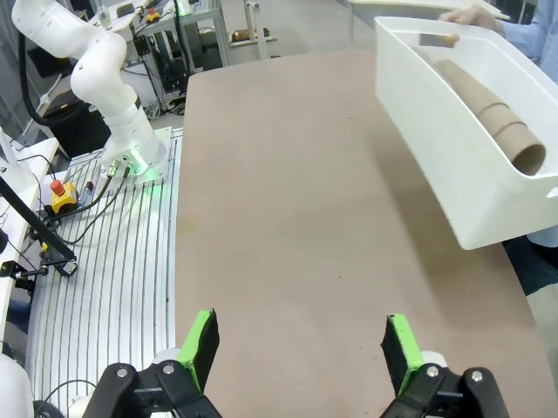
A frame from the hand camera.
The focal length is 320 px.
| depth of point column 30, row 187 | 0.76 m |
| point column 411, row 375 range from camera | 0.10 m |
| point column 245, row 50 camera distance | 3.10 m |
